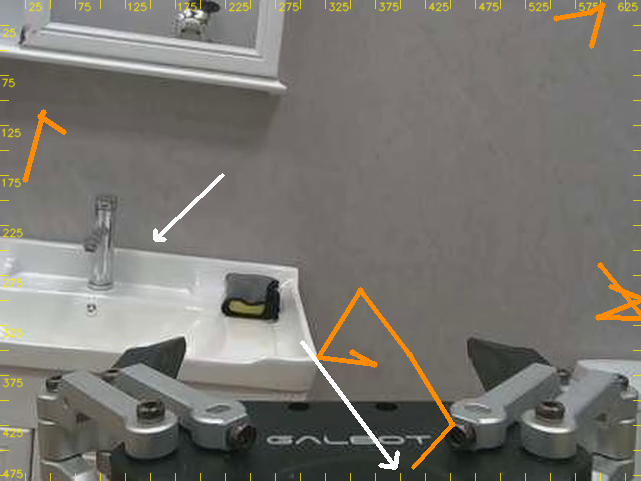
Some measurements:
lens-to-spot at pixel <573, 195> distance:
1.3 m
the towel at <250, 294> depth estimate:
1.1 m
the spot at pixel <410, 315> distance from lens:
1.4 m
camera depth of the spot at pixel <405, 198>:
1.3 m
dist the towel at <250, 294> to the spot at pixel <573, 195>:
0.8 m
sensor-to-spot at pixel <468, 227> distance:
1.3 m
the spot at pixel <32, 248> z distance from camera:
1.2 m
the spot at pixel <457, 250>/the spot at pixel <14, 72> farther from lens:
The spot at pixel <457, 250>
